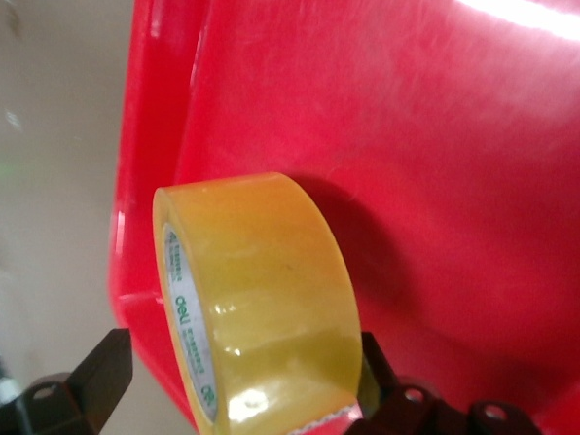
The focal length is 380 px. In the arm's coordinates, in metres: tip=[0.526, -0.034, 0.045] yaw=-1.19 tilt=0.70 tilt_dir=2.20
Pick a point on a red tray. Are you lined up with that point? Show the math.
Red tray: pixel (412, 93)
Spot straight below the gripper: (306, 296)
Gap right in the image ≈ 0.047 m
Gap up in the image ≈ 0.103 m
Image right, in the arm's axes = (cos(yaw), sin(yaw)) = (cos(-1.19), sin(-1.19)) = (0.372, -0.928)
Image up, in the arm's axes = (-sin(yaw), cos(yaw)) = (0.928, 0.372)
Move = gap right × image right + gap up × image up = 0.047 × (0.372, -0.928) + 0.103 × (0.928, 0.372) = (0.113, -0.005) m
New position = tip + move = (0.526, -0.034) + (0.113, -0.005) = (0.639, -0.039) m
Length of the move = √(0.113² + (-0.005)²) = 0.113 m
Lined up (within 0.02 m)? 0.113 ≥ 0.02, so no
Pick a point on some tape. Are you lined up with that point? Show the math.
Tape: pixel (261, 308)
Spot straight below the gripper: (306, 296)
Gap right in the image ≈ 0.031 m (measured in the arm's xy plane; from this camera angle, the point appears left of the landing spot)
Gap up in the image ≈ 0.040 m (measured in the arm's xy plane; from this camera angle, the point appears below the landing spot)
Image right, in the arm's axes = (cos(yaw), sin(yaw)) = (cos(-1.19), sin(-1.19)) = (0.372, -0.928)
Image up, in the arm's axes = (-sin(yaw), cos(yaw)) = (0.928, 0.372)
Move = gap right × image right + gap up × image up = 0.031 × (0.372, -0.928) + 0.040 × (0.928, 0.372) = (0.049, -0.014) m
New position = tip + move = (0.526, -0.034) + (0.049, -0.014) = (0.575, -0.048) m
Length of the move = √(0.049² + (-0.014)²) = 0.051 m
Lined up (within 0.02 m)? 0.051 ≥ 0.02, so no
